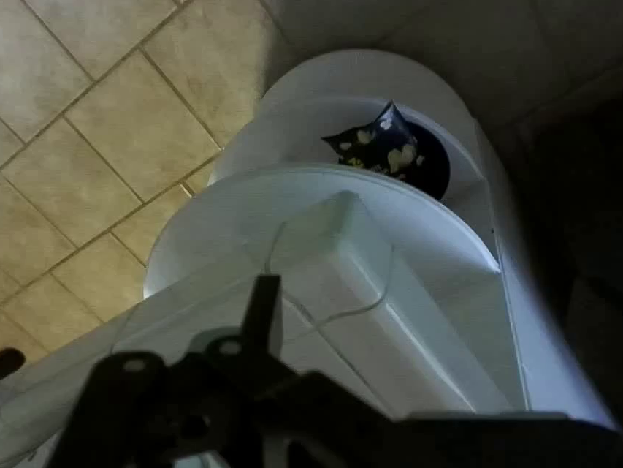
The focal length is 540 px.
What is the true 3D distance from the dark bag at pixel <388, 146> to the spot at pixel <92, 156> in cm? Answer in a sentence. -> It comes to 92.9 centimetres.
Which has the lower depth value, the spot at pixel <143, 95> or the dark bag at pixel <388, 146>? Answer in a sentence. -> The dark bag at pixel <388, 146> is nearer the lens.
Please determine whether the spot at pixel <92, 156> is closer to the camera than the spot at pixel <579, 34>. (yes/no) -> no
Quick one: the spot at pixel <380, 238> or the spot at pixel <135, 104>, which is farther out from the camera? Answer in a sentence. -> I'd go with the spot at pixel <135, 104>.
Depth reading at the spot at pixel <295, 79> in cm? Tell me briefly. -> Roughly 110.7 centimetres from the viewpoint.
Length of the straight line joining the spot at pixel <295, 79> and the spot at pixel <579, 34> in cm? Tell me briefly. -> roughly 59.4 centimetres
